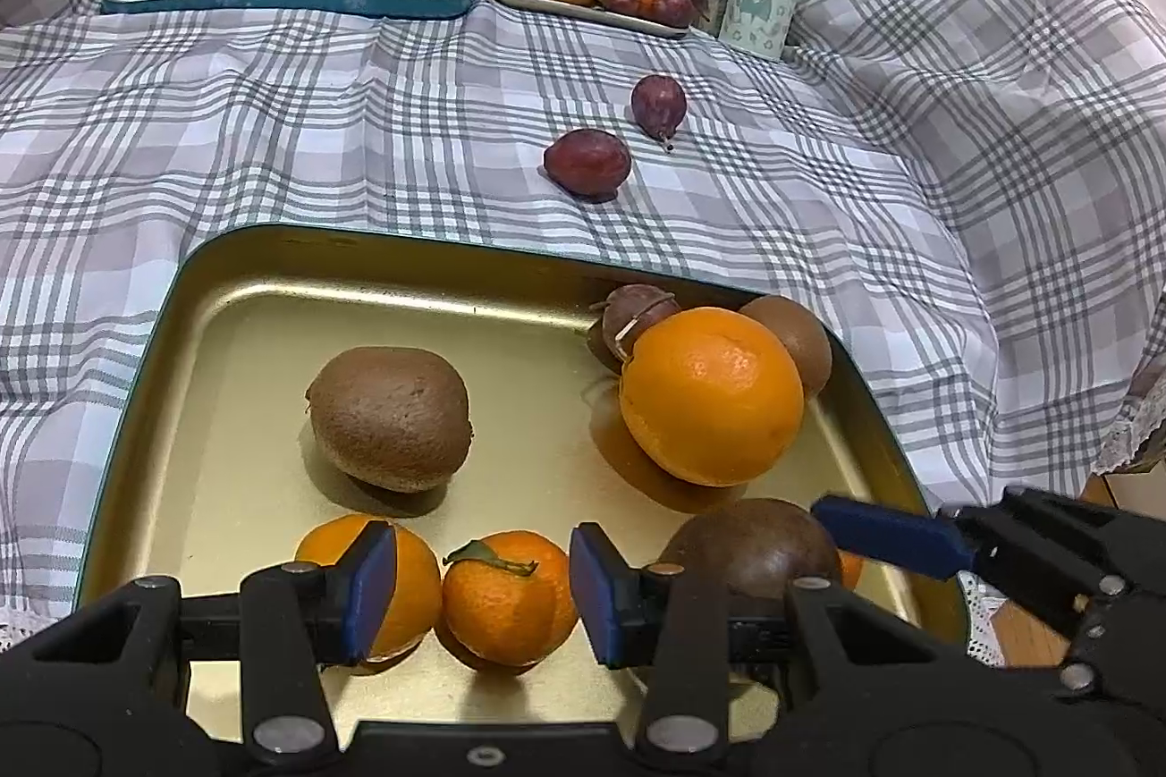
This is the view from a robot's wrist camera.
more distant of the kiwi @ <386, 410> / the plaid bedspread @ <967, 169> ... the plaid bedspread
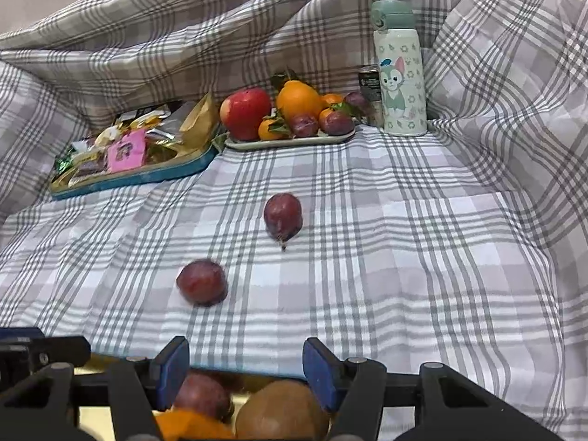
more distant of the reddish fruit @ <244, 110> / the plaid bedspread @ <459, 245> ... the reddish fruit
